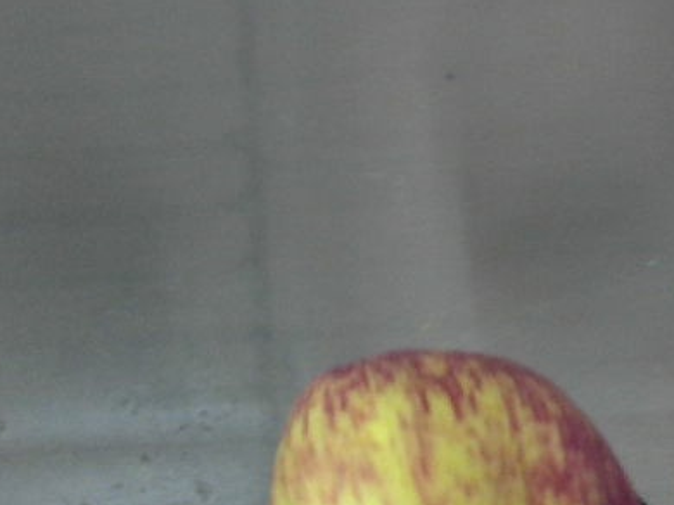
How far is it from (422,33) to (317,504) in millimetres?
185

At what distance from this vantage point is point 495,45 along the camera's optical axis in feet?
0.84

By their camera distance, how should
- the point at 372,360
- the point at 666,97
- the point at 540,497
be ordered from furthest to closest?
the point at 666,97, the point at 372,360, the point at 540,497

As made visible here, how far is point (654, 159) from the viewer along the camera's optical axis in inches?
10.14

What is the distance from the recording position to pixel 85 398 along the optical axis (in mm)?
278

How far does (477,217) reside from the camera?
0.26 m

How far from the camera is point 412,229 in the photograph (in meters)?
0.27

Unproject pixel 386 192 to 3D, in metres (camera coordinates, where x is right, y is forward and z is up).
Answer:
(0.016, 0.264, 0.020)

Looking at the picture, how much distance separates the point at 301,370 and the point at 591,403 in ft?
0.32

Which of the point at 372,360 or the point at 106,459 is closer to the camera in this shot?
the point at 372,360

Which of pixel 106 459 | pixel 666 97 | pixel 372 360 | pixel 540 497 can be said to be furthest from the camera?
pixel 106 459

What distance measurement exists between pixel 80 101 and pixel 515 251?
151 mm

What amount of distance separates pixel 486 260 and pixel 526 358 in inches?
1.42

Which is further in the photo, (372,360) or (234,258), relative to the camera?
(234,258)

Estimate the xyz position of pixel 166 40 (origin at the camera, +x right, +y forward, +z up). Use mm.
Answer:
(-55, 262, 69)

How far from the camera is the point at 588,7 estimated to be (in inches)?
9.96

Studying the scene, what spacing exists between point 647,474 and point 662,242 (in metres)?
0.08

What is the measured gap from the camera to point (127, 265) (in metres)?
0.27

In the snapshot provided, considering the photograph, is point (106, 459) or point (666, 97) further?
point (106, 459)

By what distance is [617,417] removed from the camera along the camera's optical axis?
26.9cm

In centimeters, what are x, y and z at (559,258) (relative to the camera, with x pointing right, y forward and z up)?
(7.4, 26.3, -0.2)

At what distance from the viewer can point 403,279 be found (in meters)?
0.27

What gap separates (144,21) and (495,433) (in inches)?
7.89
